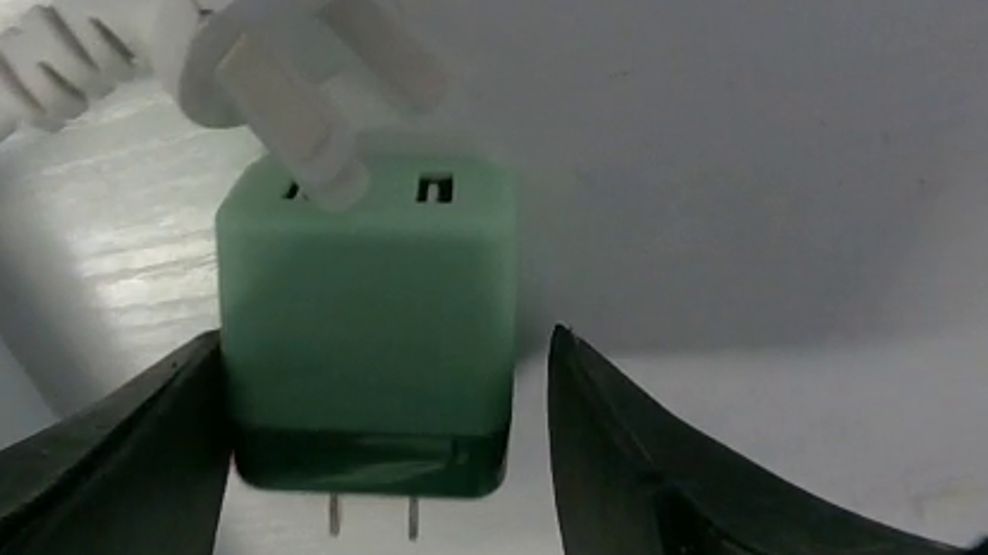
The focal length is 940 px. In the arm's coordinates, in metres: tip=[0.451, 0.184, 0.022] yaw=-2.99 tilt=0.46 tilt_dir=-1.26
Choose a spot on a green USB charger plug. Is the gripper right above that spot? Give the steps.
Green USB charger plug: at (367, 316)
Spot straight below the gripper: (387, 356)
Offset right in the image ≈ 0.000 m
Offset up in the image ≈ 0.017 m
Image right, in the arm's axes = (cos(yaw), sin(yaw)) = (cos(-2.99), sin(-2.99)) = (-0.989, -0.151)
Image up, in the arm's axes = (-sin(yaw), cos(yaw)) = (0.151, -0.989)
Move = offset right × image right + offset up × image up = 0.000 × (-0.989, -0.151) + 0.017 × (0.151, -0.989) = (0.003, -0.017) m
New position = tip + move = (0.451, 0.184) + (0.003, -0.017) = (0.454, 0.167) m
Distance to move = √(0.003² + (-0.017)²) = 0.017 m
Lined up (within 0.02 m)? 0.017 < 0.02, so yes
